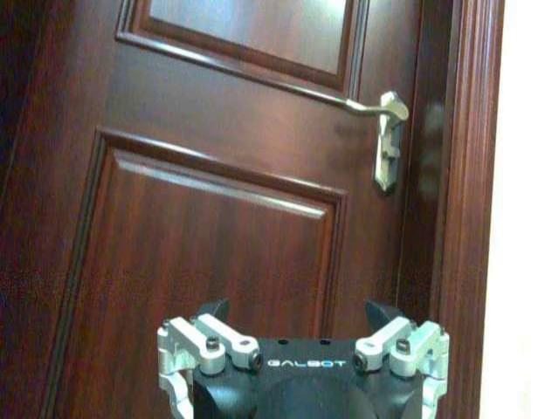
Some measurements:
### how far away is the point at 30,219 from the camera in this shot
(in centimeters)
44.7 cm

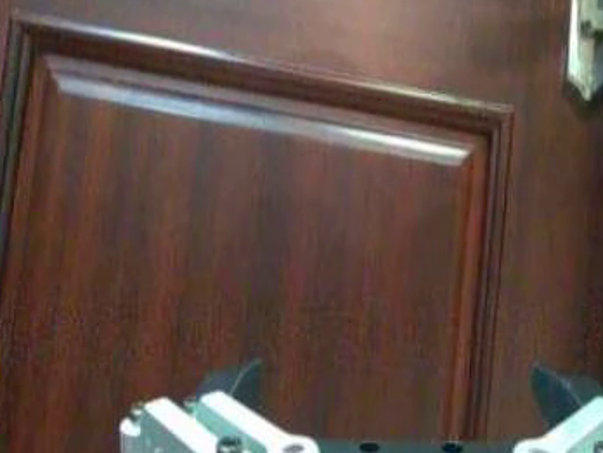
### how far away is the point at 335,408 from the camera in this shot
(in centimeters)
49.4 cm

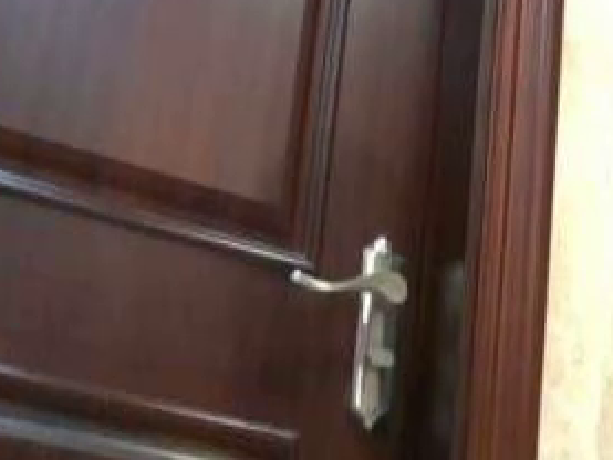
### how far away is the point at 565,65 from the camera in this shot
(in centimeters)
73.4 cm

